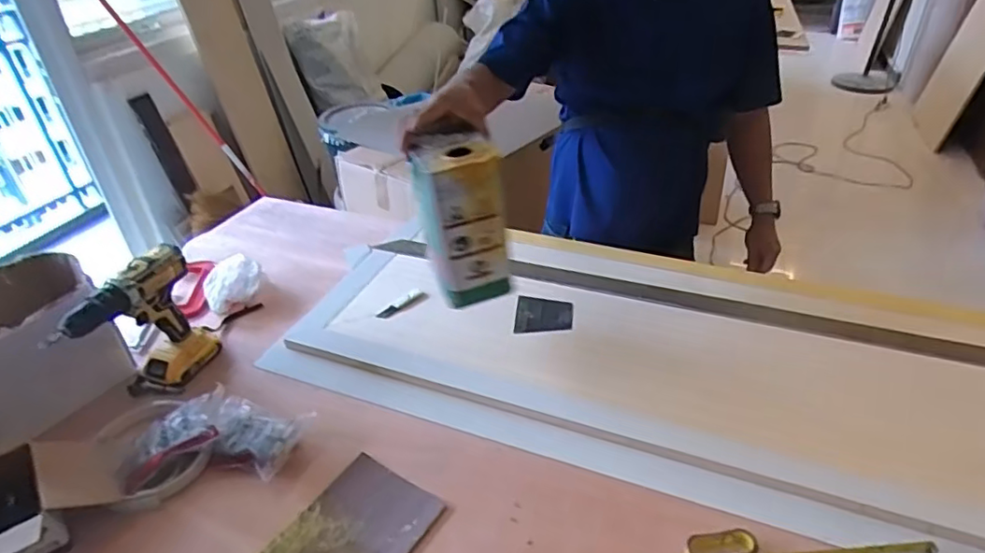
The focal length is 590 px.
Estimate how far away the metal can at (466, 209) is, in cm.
87.0
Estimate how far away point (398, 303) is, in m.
1.056
